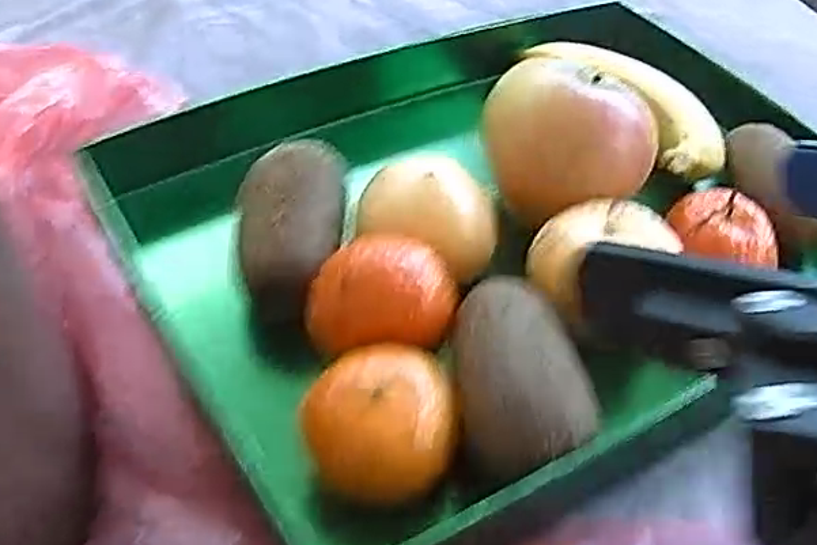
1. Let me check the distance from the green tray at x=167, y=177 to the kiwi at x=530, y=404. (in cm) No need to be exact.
Around 19 cm, point to point.
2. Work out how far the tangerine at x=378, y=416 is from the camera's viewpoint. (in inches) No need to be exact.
About 9 in from the camera.
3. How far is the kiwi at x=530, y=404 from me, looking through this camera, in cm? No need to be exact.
It's 23 cm away.
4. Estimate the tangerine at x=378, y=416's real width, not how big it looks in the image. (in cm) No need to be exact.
Best guess: 4 cm.
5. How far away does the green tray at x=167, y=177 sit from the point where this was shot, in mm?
Somewhere near 340 mm.
